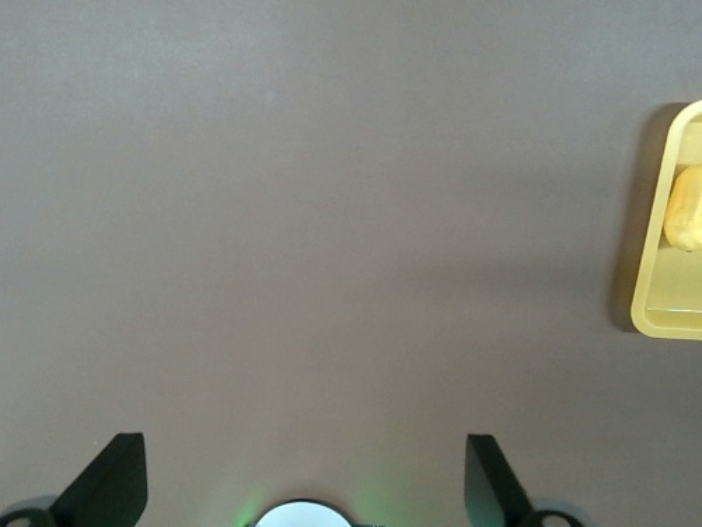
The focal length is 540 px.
Range to the spot at pixel 517,390? (Unit: millimeters) A rough figure will do. 667 mm
Determine whether the spot at pixel 66,125 is located at a distance greater than 300 mm from the camera. True or false? true
What is the distance between the camera and the spot at pixel 32,145? (Unit: millimeters) A rough figure will do. 610 mm
Looking at this photo, what's the depth of the spot at pixel 621,213? (Unit: millimeters) A rough figure will do. 604 mm
In this picture, how far from the camera is the spot at pixel 264,62? (Unit: millimeters) A rough figure will do. 576 mm
How far into the scene is the spot at pixel 530,202, counting from the camera? (Unit: millimeters) A rough figure will do. 605 mm
